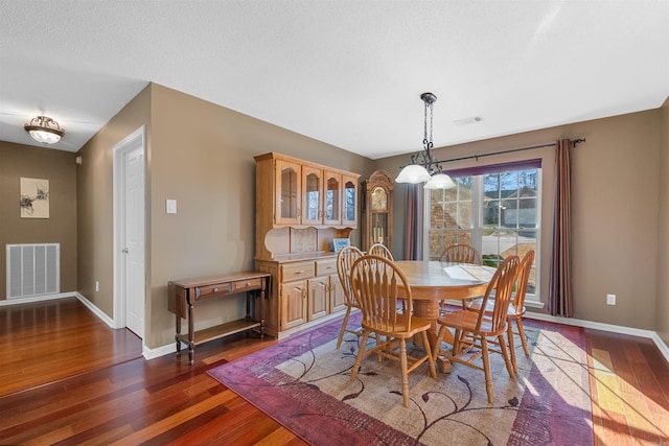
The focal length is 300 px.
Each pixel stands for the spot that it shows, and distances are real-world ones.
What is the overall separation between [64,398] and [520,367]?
133 inches

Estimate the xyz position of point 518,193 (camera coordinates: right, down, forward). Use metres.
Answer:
(2.47, -0.39, 4.04)

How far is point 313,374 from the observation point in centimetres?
236

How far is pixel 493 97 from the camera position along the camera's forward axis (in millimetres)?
2863

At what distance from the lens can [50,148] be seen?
466 cm

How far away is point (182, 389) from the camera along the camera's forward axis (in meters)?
2.15

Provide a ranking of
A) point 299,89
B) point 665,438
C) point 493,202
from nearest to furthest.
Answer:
point 665,438 → point 299,89 → point 493,202

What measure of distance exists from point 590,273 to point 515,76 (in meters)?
2.51

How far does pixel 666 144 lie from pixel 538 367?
2.52 metres

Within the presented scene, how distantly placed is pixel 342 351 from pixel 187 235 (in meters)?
1.81

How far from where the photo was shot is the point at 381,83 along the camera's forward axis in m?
2.57

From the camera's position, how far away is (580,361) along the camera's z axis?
2568mm

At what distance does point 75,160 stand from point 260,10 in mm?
4924

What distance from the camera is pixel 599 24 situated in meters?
1.80

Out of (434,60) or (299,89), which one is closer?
(434,60)

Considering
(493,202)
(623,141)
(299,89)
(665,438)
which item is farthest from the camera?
(493,202)

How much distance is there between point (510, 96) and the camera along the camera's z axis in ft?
9.29

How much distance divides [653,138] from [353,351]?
3.78 metres

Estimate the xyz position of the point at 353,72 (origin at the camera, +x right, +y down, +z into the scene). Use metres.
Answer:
(0.15, -1.20, 2.40)

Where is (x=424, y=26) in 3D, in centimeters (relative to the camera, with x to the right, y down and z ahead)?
(55, -119, 183)

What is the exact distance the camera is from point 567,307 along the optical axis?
3504 millimetres

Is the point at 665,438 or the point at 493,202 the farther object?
the point at 493,202
